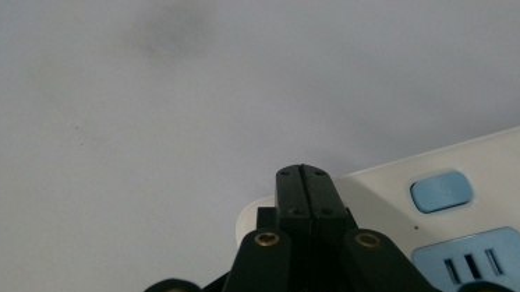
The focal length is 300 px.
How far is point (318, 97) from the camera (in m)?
0.15
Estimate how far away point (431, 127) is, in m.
0.14
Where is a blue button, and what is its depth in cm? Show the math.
Pixel: (439, 189)
Edge pixels: (413, 199), (468, 184)
Apparent size = √((468 − 413)² + (199 − 184)²) = 57 px
True size ≈ 1.9 cm
Depth = focal length × true size ÷ apparent size = 300 × 1.9 ÷ 57 = 10.0 cm
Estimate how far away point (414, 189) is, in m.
0.10
